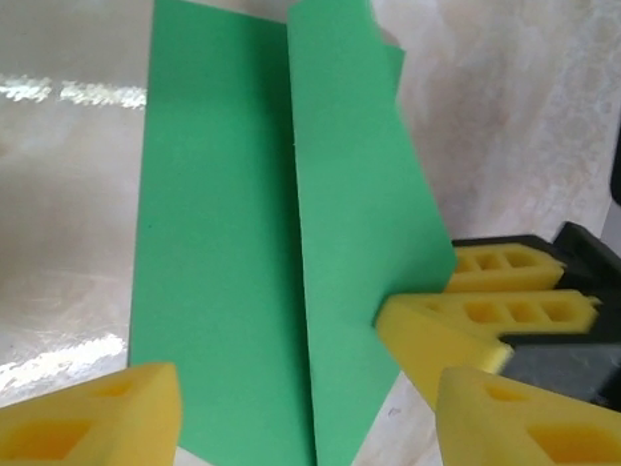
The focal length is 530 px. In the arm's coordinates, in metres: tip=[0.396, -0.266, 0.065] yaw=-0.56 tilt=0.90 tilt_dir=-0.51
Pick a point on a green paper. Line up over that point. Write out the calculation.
Green paper: pixel (374, 233)
Spot straight below the gripper: (148, 294)
Gap right in the image ≈ 0.052 m
Gap up in the image ≈ 0.005 m
Image right, in the arm's axes = (cos(yaw), sin(yaw)) = (cos(-0.56), sin(-0.56)) = (0.847, -0.531)
Image up, in the arm's axes = (-sin(yaw), cos(yaw)) = (0.531, 0.847)
Move = gap right × image right + gap up × image up = 0.052 × (0.847, -0.531) + 0.005 × (0.531, 0.847) = (0.047, -0.023) m
Target = tip + move = (0.396, -0.266) + (0.047, -0.023) = (0.443, -0.289) m
Length of the move = √(0.047² + (-0.023)²) = 0.052 m
Already lined up (within 0.02 m)? 0.052 ≥ 0.02, so no
